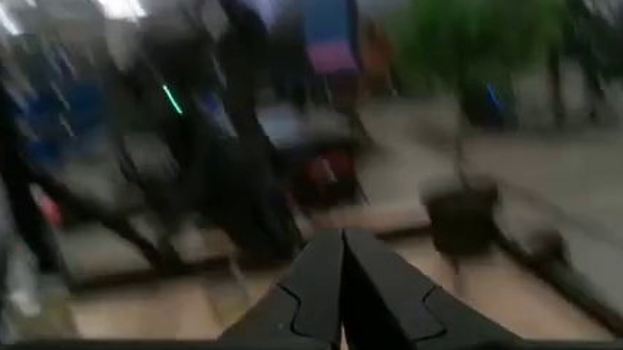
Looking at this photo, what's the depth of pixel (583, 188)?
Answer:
296.7 cm
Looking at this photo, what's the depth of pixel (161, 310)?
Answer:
67.1 cm
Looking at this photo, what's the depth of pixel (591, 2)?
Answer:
390.3 cm
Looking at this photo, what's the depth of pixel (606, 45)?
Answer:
398.7 cm
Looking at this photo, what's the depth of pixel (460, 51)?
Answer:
54.3 cm
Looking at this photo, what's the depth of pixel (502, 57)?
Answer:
54.6 cm
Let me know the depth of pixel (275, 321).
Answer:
6.3 cm
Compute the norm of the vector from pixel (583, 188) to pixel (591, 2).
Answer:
188.8 cm
